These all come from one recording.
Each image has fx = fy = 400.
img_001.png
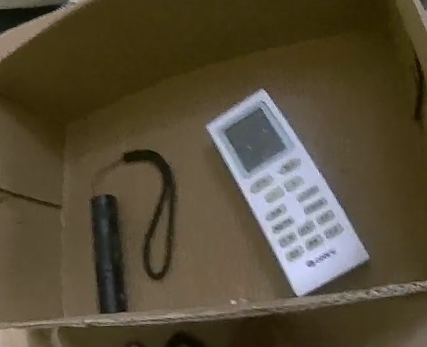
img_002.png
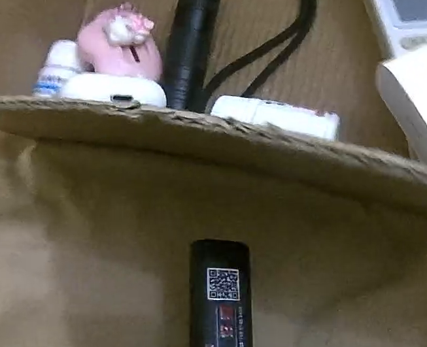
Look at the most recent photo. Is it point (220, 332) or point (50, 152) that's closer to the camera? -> Point (220, 332).
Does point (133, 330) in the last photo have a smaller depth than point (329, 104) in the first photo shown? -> Yes.
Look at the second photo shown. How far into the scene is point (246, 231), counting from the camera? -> 0.150 m.
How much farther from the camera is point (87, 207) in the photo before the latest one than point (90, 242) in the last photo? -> 0.147 m.
